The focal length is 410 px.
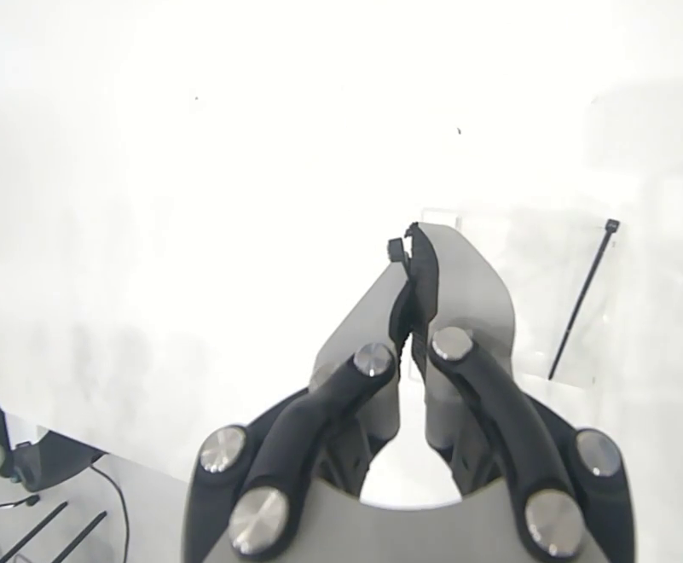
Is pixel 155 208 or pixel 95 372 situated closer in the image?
pixel 155 208

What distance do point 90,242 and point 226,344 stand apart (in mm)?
236

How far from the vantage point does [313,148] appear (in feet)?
0.90

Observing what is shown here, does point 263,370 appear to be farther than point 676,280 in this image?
Yes

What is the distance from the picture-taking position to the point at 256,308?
1.101 ft

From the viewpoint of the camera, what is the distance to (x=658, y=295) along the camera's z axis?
0.16 m

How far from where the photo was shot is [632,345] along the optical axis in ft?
0.55

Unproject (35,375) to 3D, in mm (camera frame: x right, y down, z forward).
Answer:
(-408, 127, 629)

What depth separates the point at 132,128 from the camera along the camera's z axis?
1.336ft

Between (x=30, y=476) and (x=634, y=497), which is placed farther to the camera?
(x=30, y=476)

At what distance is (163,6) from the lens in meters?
0.35

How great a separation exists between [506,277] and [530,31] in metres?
0.13

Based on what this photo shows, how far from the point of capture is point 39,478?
5.779 feet

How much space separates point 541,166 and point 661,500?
0.590 ft

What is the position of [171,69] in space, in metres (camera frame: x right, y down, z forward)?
(-0.142, -0.186, 0.358)

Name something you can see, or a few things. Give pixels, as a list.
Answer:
- faint clear sheet [547, 300]

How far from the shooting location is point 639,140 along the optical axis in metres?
0.15

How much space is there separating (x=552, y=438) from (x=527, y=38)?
0.652 ft
